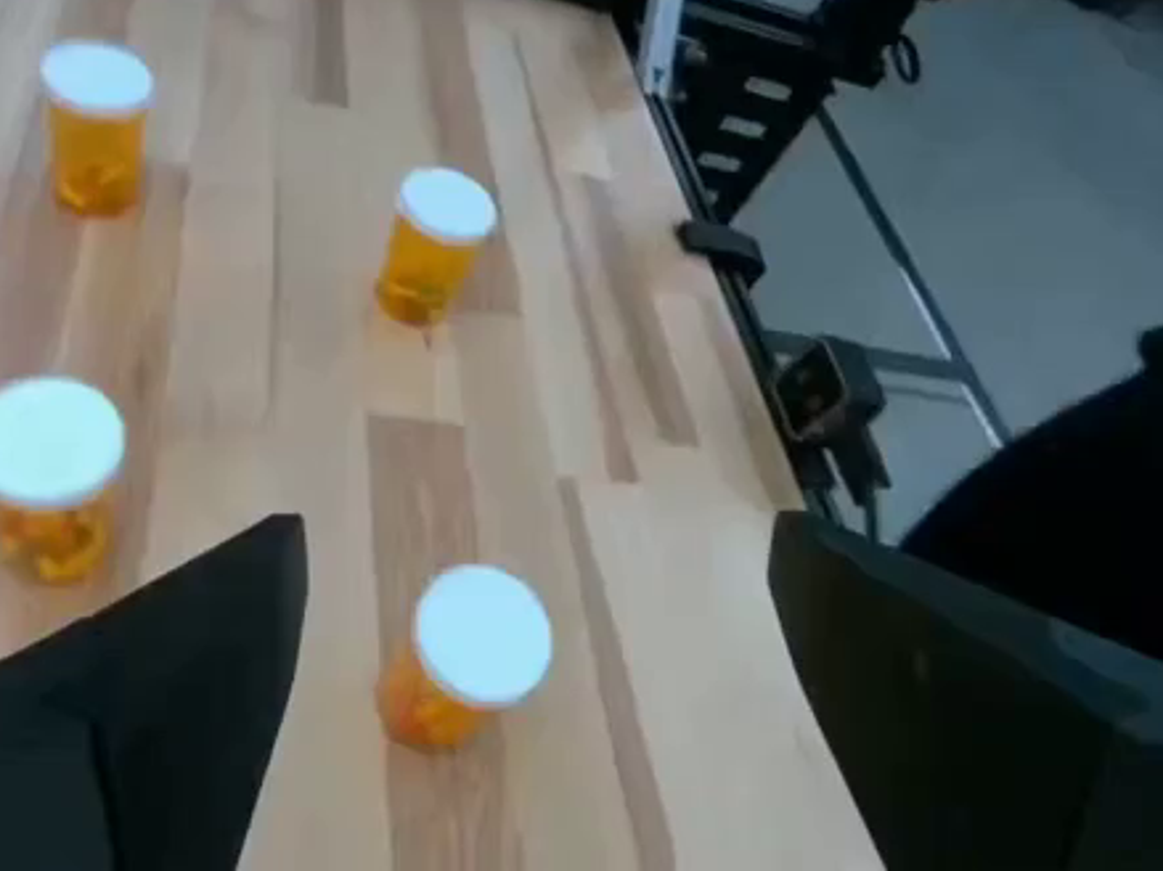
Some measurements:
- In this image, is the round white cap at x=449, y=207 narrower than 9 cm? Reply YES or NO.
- YES
